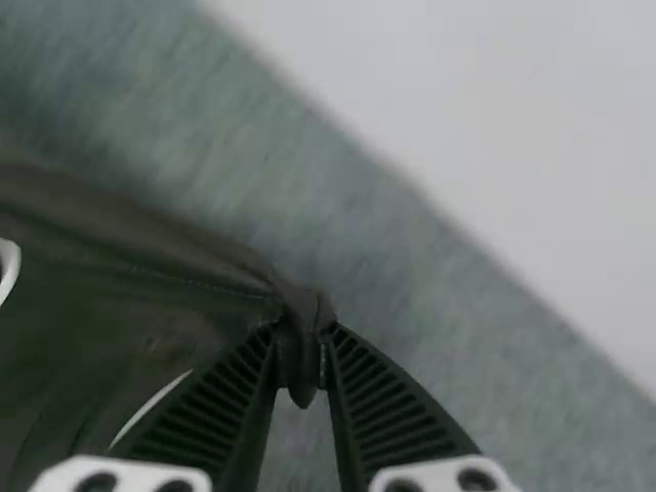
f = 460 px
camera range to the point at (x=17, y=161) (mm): 236
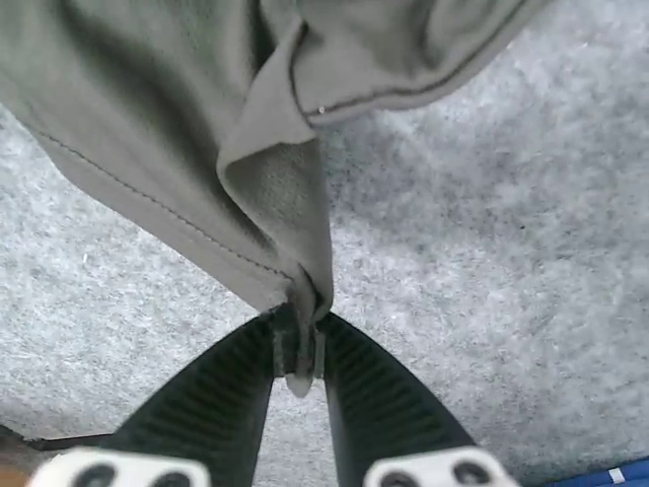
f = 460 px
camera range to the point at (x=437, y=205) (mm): 148
